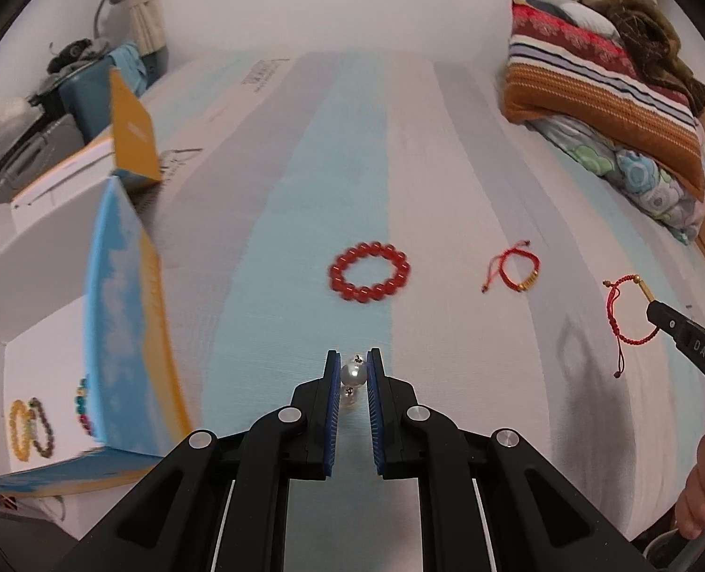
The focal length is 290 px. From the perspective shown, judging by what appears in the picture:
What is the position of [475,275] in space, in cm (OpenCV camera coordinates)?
(12.8, -1.2, 28.3)

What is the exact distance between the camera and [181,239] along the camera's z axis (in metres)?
0.29

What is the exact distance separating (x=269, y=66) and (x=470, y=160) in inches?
27.93

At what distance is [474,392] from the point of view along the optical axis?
21.3 centimetres

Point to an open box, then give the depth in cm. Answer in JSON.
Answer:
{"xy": [119, 313], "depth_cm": 14.0}

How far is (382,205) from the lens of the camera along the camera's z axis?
1.119 feet

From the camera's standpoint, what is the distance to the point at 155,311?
0.704 ft

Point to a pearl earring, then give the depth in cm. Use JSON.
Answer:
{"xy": [352, 374], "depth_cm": 12.5}

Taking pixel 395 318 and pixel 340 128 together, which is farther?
pixel 340 128

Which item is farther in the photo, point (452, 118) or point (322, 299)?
point (452, 118)

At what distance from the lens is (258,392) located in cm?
20.5

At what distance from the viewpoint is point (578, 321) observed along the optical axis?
256mm

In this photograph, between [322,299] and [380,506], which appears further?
[322,299]

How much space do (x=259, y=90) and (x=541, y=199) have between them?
70.1cm

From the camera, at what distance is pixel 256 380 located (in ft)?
0.69

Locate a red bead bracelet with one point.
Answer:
[370,272]

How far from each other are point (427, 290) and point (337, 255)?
0.09 metres

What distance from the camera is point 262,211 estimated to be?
32.4cm

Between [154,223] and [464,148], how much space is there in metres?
0.53

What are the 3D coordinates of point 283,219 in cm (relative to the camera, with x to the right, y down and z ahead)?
(-7.8, -7.6, 31.7)
